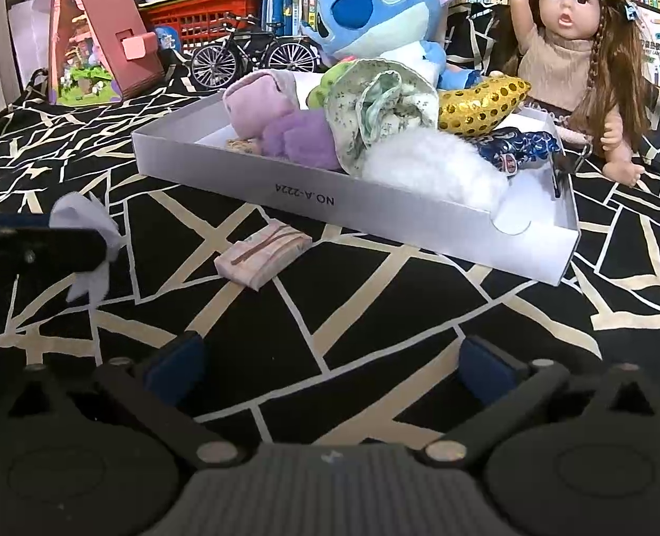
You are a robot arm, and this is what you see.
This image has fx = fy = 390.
[request] Could you check which is nearer to the camera, the spot at pixel <146, 242> or the spot at pixel <33, 22>?
[reply] The spot at pixel <146, 242>
[request] What's the distance to the spot at pixel <312, 254> from the camera position? (Unit: centimetres)
[reply] Approx. 20.2 cm
[request] As seen in the photo, which lies farther from the camera: the spot at pixel <494, 162> or the spot at pixel <610, 378>?
[reply] The spot at pixel <494, 162>
[request] Say which is nearer to the lens: the spot at pixel <356, 168> or the spot at pixel <390, 274>.
[reply] The spot at pixel <390, 274>
[request] Tell me the distance between the spot at pixel <33, 22> and the spot at pixel <312, 254>. (Unit: centimetres)
[reply] Approx. 70.9 cm
